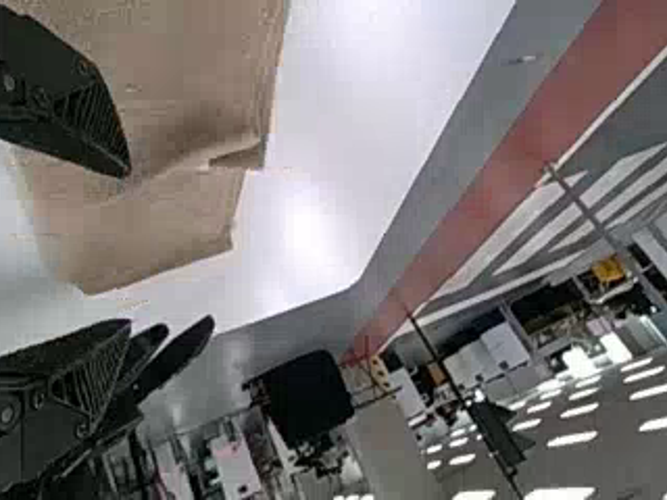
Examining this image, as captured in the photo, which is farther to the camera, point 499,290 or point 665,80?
point 499,290

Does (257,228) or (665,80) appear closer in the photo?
(257,228)

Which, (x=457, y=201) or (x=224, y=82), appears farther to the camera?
(x=457, y=201)

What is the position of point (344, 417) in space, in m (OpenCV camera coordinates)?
(0.112, 1.785, 4.830)

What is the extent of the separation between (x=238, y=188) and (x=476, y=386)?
9.627 meters

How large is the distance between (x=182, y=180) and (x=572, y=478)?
299.97 inches

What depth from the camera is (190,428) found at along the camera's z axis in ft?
19.671

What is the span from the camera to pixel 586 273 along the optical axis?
861.5cm

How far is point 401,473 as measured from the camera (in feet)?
21.283

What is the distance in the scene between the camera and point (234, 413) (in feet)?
21.342

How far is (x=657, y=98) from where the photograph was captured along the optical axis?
316.0 centimetres

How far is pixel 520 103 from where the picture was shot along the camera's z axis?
2.312 metres

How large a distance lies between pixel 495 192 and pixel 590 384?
851.5 centimetres

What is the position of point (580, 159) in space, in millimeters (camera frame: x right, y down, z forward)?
(1834, -679, 3533)

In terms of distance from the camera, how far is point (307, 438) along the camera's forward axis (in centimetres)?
480.7

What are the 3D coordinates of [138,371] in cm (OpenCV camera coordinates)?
(-16.4, 10.3, 36.6)

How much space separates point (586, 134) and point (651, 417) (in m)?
6.424

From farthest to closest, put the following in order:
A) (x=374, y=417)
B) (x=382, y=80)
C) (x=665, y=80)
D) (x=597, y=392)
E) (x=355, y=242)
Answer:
(x=597, y=392) → (x=374, y=417) → (x=665, y=80) → (x=355, y=242) → (x=382, y=80)

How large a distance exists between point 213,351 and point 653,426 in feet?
22.581

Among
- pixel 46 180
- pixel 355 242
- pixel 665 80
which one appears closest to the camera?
pixel 46 180

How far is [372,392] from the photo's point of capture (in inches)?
261.70

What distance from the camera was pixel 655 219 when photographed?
21.904 feet

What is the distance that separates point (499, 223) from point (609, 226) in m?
3.436
